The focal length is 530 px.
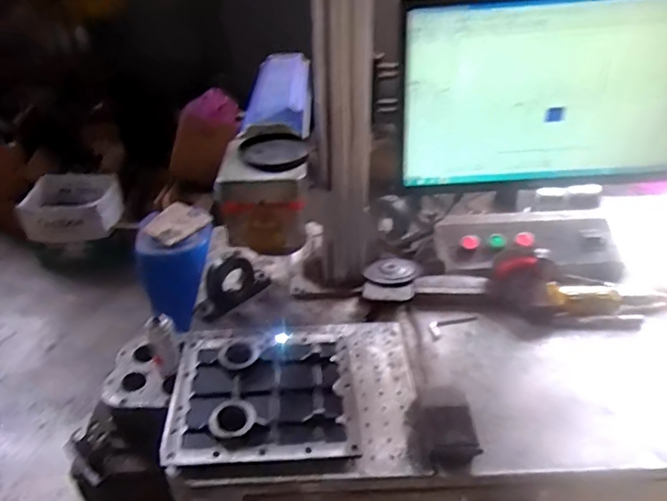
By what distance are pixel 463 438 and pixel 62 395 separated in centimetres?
138.5

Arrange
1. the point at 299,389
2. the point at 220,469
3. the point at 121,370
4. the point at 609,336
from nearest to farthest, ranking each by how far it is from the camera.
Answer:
the point at 220,469 < the point at 299,389 < the point at 609,336 < the point at 121,370

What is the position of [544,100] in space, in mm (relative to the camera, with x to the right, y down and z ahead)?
(295, -210, 752)

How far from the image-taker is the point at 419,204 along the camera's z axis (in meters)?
1.10

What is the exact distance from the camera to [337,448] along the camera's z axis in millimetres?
659

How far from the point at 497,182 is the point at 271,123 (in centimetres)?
35.8

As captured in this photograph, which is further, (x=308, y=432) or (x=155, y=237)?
(x=155, y=237)

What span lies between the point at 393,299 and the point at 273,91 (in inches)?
15.84

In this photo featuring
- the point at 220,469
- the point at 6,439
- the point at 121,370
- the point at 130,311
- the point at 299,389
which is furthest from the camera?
the point at 130,311

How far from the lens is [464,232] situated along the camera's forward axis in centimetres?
97.9

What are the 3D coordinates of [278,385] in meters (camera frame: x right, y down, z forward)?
(-0.078, 0.188, 0.742)

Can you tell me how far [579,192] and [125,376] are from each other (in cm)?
103.3

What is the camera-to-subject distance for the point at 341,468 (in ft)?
2.15

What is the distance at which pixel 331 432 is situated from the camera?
681 millimetres

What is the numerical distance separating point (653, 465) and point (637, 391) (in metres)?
0.12

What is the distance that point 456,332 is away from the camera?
0.86 m

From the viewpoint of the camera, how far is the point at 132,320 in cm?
179.4

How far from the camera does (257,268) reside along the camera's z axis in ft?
3.24

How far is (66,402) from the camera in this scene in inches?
62.76

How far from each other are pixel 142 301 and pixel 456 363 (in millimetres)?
1356

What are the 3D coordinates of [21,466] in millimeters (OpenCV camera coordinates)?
(-855, 591, 1426)

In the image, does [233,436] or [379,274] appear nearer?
[233,436]

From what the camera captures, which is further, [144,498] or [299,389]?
[144,498]
